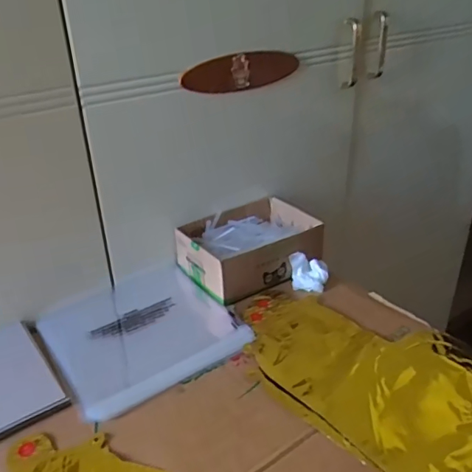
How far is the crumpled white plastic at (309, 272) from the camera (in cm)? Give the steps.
Edge pixels: (303, 253), (303, 291)
Actual span ≈ 5.3 cm
Apparent span = 291 − 253 = 38 px
Focal length ≈ 490 px
Distance from the camera = focal length × actual span ÷ apparent span = 490 × 5.3 ÷ 38 = 68.3 cm
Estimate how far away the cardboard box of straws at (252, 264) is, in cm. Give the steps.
Edge pixels: (184, 272), (322, 222)
Actual span ≈ 21.4 cm
Apparent span = √((322 − 184)² + (272 − 222)²) = 147 px
Distance from the camera = focal length × actual span ÷ apparent span = 490 × 21.4 ÷ 147 = 71.3 cm
